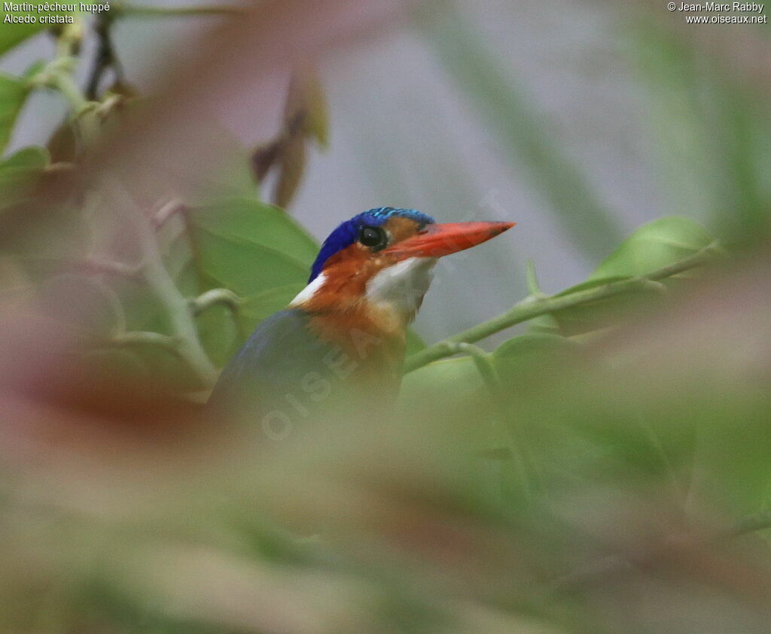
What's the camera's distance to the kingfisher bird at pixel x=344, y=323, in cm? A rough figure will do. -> 34 centimetres or so.
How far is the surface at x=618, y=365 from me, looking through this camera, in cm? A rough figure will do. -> About 14 centimetres.
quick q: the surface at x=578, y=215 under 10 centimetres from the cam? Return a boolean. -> False
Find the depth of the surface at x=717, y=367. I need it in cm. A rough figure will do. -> Depth: 14 centimetres.
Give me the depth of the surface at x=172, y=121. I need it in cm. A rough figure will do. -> 14 centimetres, roughly.
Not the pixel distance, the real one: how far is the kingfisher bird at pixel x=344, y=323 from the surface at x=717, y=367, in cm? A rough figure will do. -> It comes to 20 centimetres.
